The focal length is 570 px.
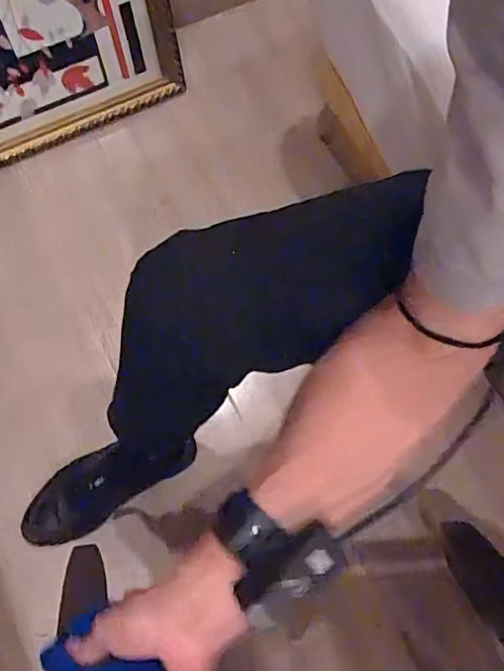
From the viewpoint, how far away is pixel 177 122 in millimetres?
1187

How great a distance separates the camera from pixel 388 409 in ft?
1.257

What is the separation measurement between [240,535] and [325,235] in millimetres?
234

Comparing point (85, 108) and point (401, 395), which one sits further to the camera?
point (85, 108)

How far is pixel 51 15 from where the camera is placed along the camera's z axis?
0.892 m

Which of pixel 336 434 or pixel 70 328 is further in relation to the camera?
pixel 70 328

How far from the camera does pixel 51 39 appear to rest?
0.930 m

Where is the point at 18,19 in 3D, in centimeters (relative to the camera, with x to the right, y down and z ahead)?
(-38.4, -52.1, 87.0)

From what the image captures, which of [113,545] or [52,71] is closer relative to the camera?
[113,545]

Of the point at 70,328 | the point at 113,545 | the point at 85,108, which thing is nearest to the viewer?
the point at 113,545

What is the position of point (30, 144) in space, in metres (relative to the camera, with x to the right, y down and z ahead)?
(-0.427, -0.368, 1.038)

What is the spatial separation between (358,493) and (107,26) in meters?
0.948

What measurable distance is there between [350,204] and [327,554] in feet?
0.825

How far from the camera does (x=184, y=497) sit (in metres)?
0.887

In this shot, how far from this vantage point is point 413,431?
385 millimetres

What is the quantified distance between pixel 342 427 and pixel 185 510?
56.1 centimetres

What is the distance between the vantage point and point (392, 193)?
44.7 centimetres

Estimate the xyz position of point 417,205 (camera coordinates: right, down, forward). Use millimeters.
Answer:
(129, -104, 456)

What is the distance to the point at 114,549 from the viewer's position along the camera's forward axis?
0.852 meters

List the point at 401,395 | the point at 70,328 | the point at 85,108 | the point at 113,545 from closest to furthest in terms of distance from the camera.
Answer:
the point at 401,395 → the point at 113,545 → the point at 70,328 → the point at 85,108

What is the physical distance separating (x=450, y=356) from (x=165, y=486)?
24.24 inches

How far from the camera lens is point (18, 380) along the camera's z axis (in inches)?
36.47

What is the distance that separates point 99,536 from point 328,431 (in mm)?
596
